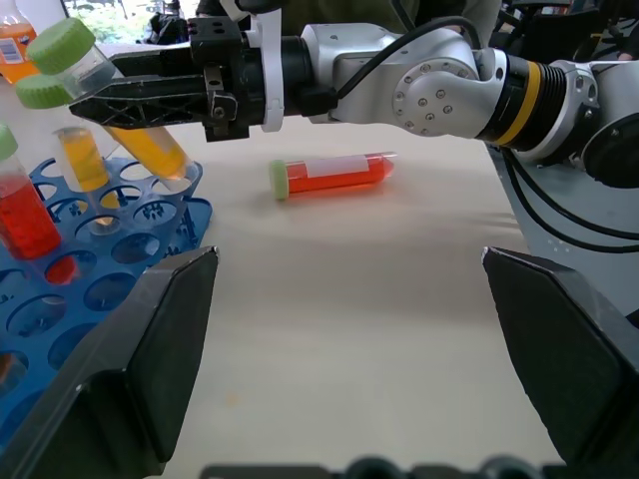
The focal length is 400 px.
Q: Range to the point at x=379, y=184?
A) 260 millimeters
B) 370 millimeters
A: B
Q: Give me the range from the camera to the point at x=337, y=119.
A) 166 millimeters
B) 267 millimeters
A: B
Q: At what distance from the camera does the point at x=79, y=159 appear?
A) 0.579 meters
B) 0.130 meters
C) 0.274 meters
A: C
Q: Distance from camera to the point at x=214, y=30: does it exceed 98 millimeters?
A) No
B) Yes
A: B
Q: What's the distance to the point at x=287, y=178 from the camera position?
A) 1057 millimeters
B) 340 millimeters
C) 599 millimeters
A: B
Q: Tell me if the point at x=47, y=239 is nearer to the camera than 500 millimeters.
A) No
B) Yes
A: B
